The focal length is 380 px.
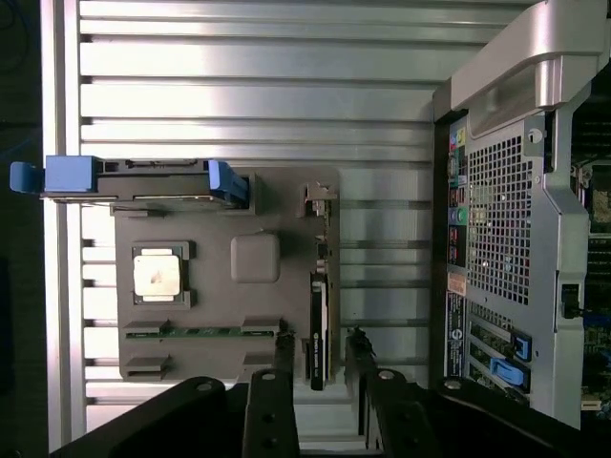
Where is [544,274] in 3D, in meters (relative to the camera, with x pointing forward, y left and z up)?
(0.220, -0.142, -0.024)

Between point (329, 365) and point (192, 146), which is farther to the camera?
point (192, 146)

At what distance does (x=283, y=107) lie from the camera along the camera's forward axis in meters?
0.368

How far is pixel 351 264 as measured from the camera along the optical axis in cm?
37.6

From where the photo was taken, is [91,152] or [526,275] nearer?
[526,275]

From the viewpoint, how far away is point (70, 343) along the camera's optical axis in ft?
1.227

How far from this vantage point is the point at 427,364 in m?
0.379

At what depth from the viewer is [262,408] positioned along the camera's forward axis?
8.8 centimetres

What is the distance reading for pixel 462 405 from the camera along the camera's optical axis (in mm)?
93

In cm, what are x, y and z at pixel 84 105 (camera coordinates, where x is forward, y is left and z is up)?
(36.6, 21.7, 12.6)

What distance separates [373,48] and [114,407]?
44.5 centimetres

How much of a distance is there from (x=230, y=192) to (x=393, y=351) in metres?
0.239

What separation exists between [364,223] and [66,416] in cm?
36.0

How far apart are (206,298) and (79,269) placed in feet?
0.429

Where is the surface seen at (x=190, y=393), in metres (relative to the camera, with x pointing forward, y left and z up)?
(0.096, 0.029, -0.041)

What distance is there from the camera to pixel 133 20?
364 millimetres

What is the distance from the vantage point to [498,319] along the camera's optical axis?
28.0 centimetres

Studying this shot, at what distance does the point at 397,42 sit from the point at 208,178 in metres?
0.262

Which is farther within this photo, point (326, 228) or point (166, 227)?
point (166, 227)

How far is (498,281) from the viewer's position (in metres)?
0.271

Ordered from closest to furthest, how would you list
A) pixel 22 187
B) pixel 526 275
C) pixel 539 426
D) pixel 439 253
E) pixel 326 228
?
pixel 539 426 → pixel 22 187 → pixel 526 275 → pixel 326 228 → pixel 439 253

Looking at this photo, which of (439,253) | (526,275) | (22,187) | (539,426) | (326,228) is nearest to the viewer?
(539,426)

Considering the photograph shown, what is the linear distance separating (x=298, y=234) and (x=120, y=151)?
19.3cm
